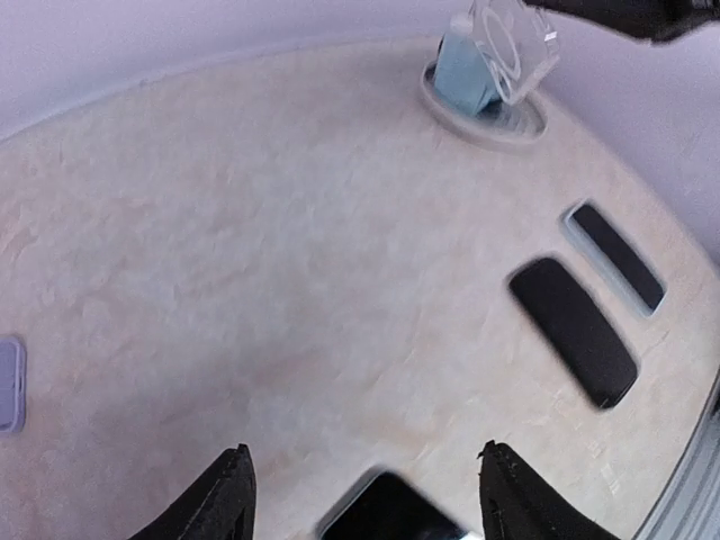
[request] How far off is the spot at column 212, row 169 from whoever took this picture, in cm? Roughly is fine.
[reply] Somewhere near 35cm.
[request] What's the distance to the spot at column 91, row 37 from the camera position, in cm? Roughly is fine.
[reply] Somewhere near 35cm.
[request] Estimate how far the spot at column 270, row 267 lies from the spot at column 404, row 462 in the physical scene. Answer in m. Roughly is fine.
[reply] Looks like 0.18m.
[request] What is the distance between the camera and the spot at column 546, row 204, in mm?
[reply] 422mm.
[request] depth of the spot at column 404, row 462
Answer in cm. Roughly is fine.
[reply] Around 25cm.
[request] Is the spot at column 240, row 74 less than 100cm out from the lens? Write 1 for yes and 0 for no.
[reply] 1
